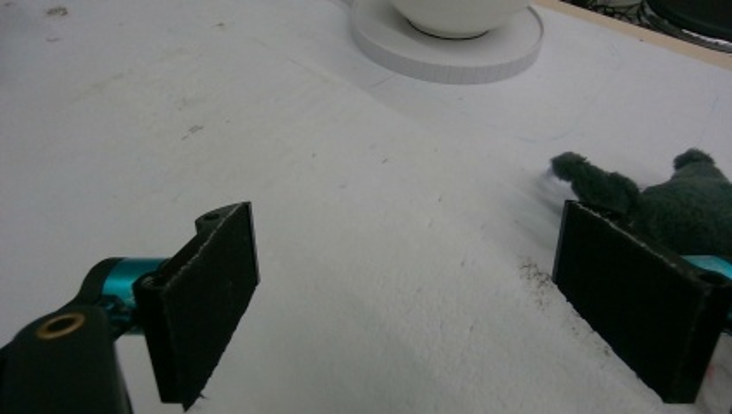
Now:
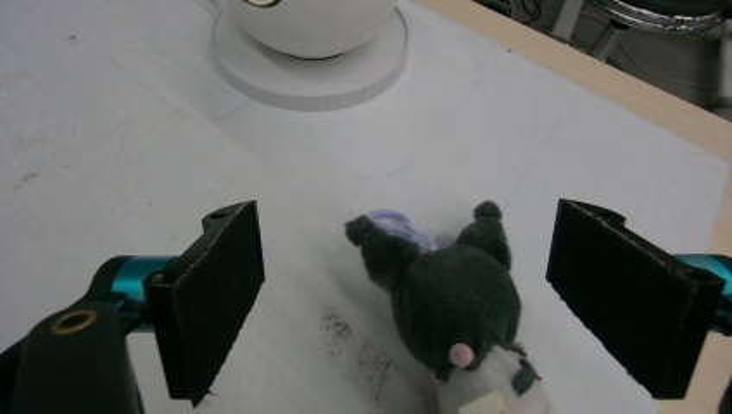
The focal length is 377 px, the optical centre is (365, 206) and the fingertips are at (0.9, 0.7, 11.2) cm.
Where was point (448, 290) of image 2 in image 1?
[718, 208]
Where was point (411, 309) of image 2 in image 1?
[664, 234]
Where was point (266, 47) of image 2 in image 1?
[409, 25]
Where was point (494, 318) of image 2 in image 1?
out of view
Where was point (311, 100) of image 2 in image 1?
[461, 71]
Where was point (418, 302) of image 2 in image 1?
[676, 224]
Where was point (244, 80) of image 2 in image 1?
[391, 52]
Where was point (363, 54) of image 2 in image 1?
[502, 36]
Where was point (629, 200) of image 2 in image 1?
out of view
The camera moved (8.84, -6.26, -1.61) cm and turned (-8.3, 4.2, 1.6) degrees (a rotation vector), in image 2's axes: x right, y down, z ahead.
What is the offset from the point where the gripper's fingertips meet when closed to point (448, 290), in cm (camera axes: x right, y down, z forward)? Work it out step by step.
Same point in image 1: (718, 208)
Lens distortion: small
With the camera's turn undone = (718, 208) rotated by (8.3, -4.2, -1.6) degrees = (672, 146)
Parallax in x = 672 - 448 = 224 px
Pixels from centre = 672 - 365 = 307 px
Depth = (focal length · move right - pixels from centre · move ahead) / parallax = (377 · 8.84 - 307 · (-1.61)) / 224 = (3332.68 - (-494.27)) / 224 = 3826.95 / 224 = 17.1 cm
Right of the camera = (x - centre x) · depth / focal length = (448 - 365) · 17.1 / 377 = 3.8 cm
Down from the camera = (y - centre y) · depth / focal length = (290 - 206) · 17.1 / 377 = 3.8 cm
From the fingertips = (right, down, depth) - fingertips = (3.8, 3.8, 17.1) - (0.9, 0.7, 11.2) = (2.9, 3.1, 5.9) cm
Between the fingers? no
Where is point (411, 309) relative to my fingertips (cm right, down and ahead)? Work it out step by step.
Same point in image 1: (664, 234)
Lens distortion: small
With the camera's turn undone = (664, 234) rotated by (8.3, -4.2, -1.6) degrees = (622, 172)
Parallax in x = 622 - 411 = 211 px
Pixels from centre = 622 - 365 = 257 px
Depth = (focal length · move right - pixels from centre · move ahead) / parallax = (377 · 8.84 - 257 · (-1.61)) / 211 = (3332.68 - (-413.77)) / 211 = 3746.45 / 211 = 17.8 cm
Right of the camera = (x - centre x) · depth / focal length = (411 - 365) · 17.8 / 377 = 2.2 cm
Down from the camera = (y - centre y) · depth / focal length = (309 - 206) · 17.8 / 377 = 4.9 cm
From the fingertips = (right, down, depth) - fingertips = (2.2, 4.9, 17.8) - (0.9, 0.7, 11.2) = (1.3, 4.2, 6.6) cm
Between the fingers? no
